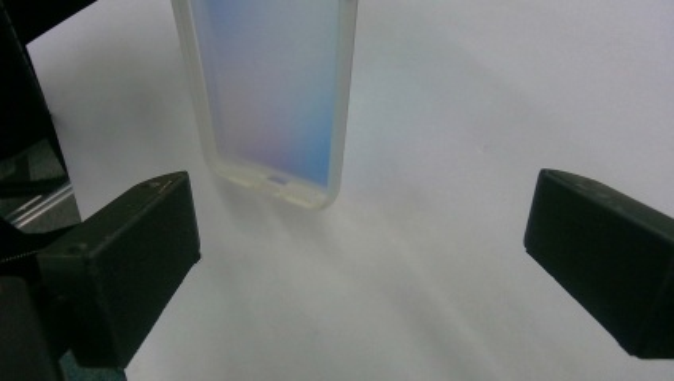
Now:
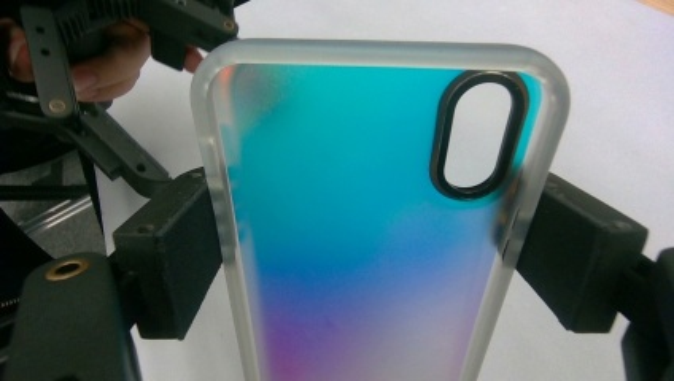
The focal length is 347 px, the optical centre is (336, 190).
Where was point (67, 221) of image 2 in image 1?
[40, 217]
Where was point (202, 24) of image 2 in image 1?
out of view
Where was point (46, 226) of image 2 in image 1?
[22, 223]
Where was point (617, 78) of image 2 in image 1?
out of view
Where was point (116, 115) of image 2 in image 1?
[74, 68]
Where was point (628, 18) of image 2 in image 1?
out of view
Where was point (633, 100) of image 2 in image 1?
out of view
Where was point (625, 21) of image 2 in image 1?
out of view
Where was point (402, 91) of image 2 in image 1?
out of view
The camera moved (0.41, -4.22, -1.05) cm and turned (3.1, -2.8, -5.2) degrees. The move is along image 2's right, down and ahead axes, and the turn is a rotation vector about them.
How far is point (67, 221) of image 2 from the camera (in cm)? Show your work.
Same point in image 1: (40, 217)
Lens distortion: small
Corrected for the turn = (40, 217) rotated by (-3.1, 2.8, 5.2) degrees = (65, 209)
Parallax in y = 209 - 221 = -12 px
Pixels from centre = 209 - 190 = 19 px
Depth = (focal length * move down - pixels from centre * move ahead) / parallax = (347 * (-4.22) - 19 * (-1.05)) / (-12) = (-1464.34 - (-19.95)) / (-12) = -1444.39 / (-12) = 120.4 cm
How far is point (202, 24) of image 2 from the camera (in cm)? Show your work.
Same point in image 1: out of view, so can't triangulate
Estimated depth ~ 16.2 cm
